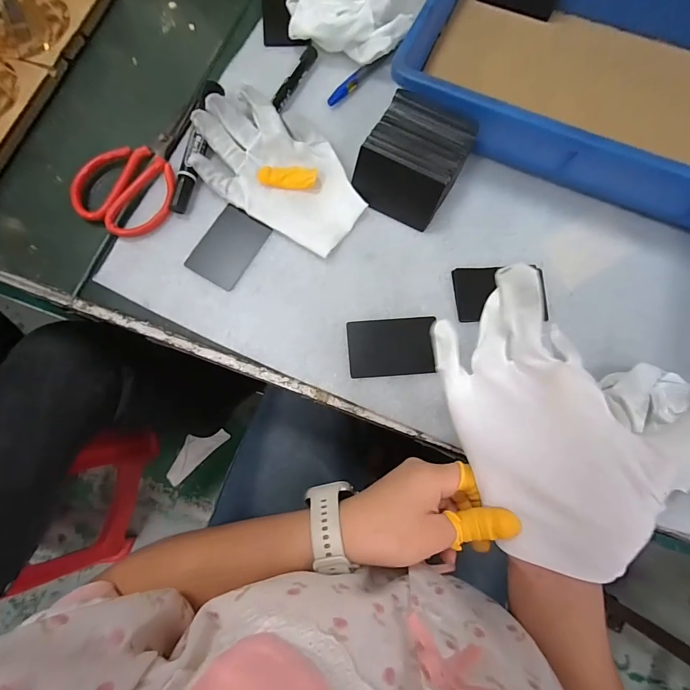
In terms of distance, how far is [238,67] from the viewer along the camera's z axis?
397 mm

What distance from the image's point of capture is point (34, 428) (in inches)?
16.29

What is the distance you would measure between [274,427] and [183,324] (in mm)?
193

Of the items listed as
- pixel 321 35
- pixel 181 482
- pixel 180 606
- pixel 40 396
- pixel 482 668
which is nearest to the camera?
pixel 482 668

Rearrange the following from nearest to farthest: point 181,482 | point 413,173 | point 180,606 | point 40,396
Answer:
point 180,606, point 413,173, point 40,396, point 181,482

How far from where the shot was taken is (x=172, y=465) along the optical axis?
0.999 meters

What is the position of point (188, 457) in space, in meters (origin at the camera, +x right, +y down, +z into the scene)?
(-0.432, 0.309, 1.012)

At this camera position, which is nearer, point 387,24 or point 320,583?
point 320,583

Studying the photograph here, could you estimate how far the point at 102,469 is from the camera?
100.4cm

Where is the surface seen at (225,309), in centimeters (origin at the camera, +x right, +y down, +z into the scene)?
(-11.2, -3.3, 34.4)

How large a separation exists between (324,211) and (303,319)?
0.358ft

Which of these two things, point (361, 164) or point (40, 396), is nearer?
point (361, 164)

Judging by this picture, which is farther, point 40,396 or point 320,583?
point 40,396

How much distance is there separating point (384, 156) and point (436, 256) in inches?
4.08

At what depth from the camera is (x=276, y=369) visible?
0.332 m

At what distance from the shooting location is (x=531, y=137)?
33.2 centimetres

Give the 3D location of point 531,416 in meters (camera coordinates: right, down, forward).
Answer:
(0.119, 0.046, 0.234)

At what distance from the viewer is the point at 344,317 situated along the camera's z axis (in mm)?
343

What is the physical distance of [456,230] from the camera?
365 millimetres

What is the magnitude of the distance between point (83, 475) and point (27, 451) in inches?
27.86

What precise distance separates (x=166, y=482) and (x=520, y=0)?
3.824 feet

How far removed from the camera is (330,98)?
0.389 m

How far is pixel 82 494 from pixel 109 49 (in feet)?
3.355
